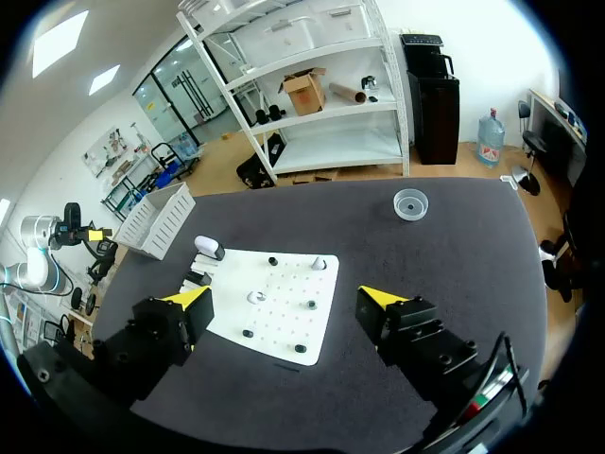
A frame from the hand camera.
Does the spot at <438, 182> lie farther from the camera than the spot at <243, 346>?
Yes
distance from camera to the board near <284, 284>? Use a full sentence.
The board near <284, 284> has a depth from the camera of 11.3 inches.
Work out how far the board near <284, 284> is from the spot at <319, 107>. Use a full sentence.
The straight-line distance between the board near <284, 284> and the spot at <319, 107> is 46.9 inches.
